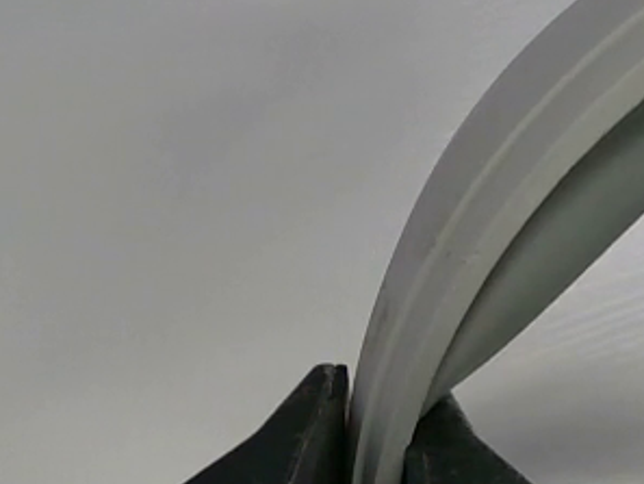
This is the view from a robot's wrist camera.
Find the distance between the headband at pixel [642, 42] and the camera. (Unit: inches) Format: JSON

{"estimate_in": 3.8}

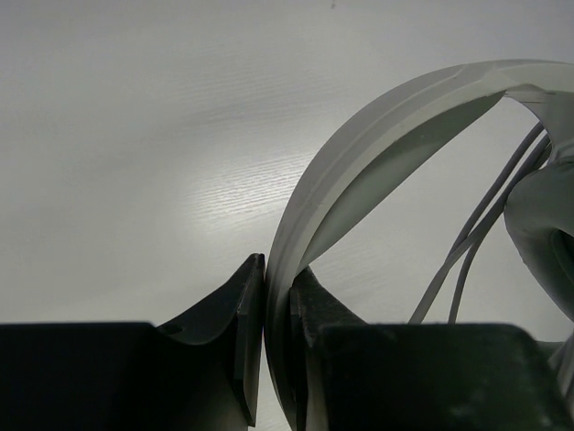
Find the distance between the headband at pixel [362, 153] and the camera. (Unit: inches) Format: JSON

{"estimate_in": 3.8}

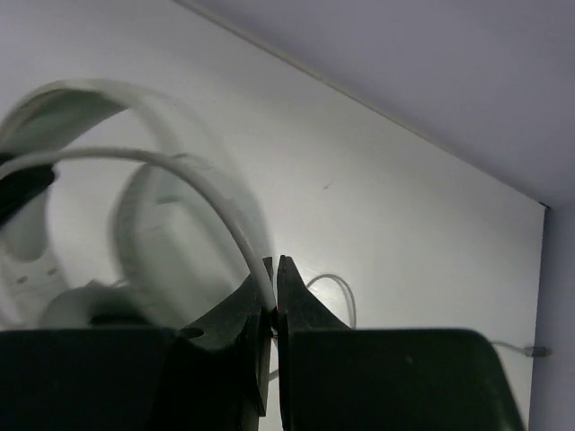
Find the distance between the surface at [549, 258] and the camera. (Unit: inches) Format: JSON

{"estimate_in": 26.5}

